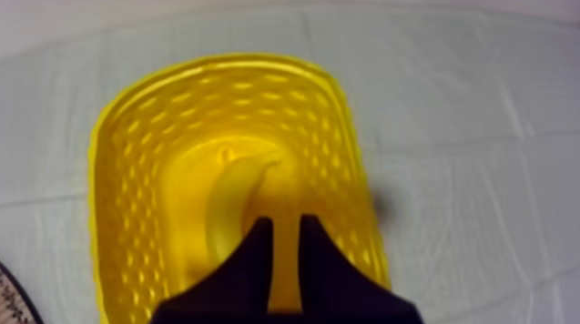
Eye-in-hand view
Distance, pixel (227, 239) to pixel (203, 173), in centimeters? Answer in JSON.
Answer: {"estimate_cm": 6.4}
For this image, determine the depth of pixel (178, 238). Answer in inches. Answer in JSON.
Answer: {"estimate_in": 11.4}
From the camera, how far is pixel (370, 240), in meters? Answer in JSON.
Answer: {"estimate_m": 0.216}
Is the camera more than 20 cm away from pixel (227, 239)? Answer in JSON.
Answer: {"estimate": true}
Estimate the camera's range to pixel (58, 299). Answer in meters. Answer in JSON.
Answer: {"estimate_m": 0.265}
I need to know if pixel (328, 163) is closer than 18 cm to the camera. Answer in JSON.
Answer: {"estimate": false}
